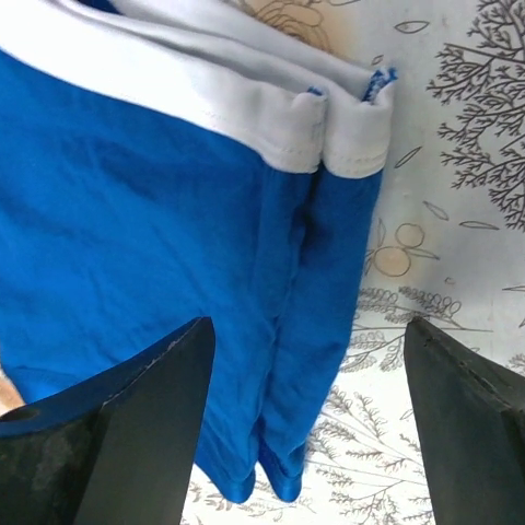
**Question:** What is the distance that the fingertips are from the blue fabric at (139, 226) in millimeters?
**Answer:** 70 mm

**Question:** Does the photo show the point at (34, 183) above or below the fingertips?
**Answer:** above

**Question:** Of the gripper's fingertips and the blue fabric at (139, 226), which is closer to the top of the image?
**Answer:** the blue fabric at (139, 226)

